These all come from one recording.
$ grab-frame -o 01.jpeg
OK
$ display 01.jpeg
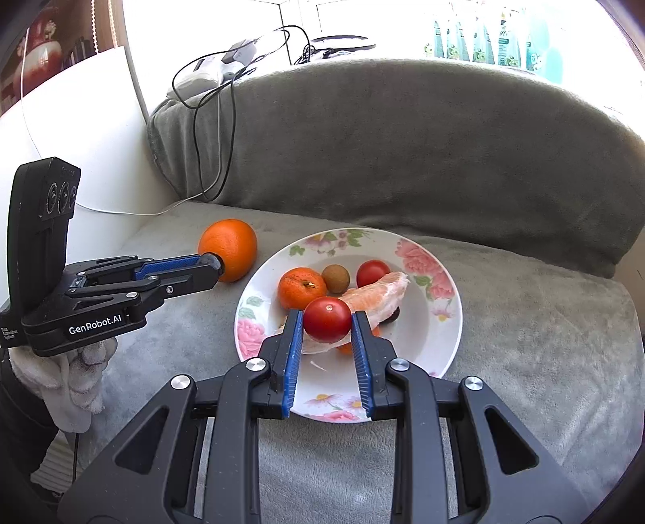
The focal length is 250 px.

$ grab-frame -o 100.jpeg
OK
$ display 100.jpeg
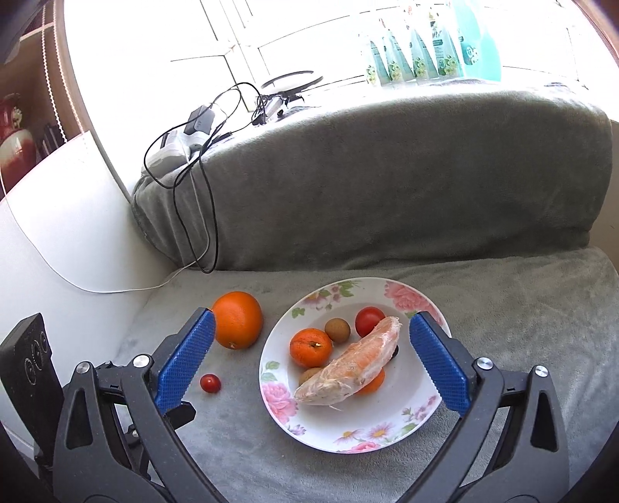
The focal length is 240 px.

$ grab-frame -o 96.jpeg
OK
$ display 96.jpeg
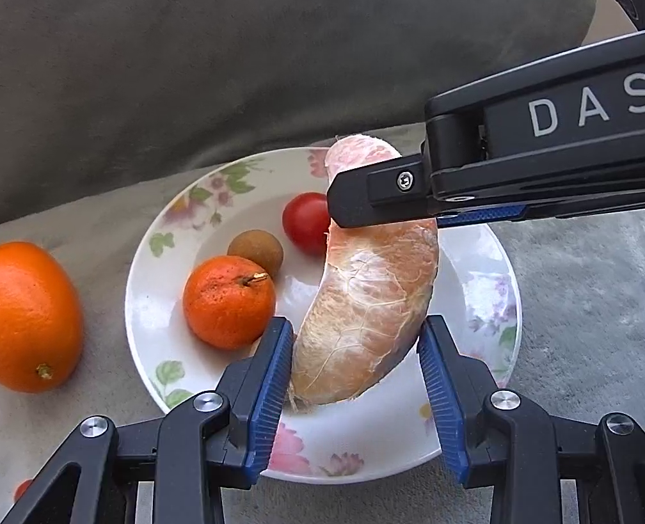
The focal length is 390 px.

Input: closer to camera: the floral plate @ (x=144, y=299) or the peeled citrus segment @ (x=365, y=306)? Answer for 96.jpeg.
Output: peeled citrus segment
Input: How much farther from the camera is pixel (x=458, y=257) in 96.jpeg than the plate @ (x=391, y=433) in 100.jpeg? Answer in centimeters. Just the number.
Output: 6.6
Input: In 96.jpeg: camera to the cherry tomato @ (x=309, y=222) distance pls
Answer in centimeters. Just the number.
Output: 19.5
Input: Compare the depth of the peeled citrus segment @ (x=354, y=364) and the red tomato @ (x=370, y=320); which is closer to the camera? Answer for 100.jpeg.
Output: peeled citrus segment
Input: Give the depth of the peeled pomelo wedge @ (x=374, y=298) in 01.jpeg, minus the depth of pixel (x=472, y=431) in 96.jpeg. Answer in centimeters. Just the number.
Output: 7.7
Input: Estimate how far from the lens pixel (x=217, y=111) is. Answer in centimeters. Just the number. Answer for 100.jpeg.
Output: 40.0
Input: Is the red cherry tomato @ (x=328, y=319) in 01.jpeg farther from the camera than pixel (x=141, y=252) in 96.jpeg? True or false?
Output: false
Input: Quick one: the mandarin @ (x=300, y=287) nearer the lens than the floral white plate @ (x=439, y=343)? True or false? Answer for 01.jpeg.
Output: false
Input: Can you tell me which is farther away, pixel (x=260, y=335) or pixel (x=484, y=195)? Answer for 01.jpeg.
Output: pixel (x=484, y=195)
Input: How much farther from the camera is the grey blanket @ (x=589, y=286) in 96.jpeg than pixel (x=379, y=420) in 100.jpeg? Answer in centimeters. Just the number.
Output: 5.9
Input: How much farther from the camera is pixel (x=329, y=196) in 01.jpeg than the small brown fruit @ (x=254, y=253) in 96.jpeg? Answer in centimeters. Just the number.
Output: 13.8
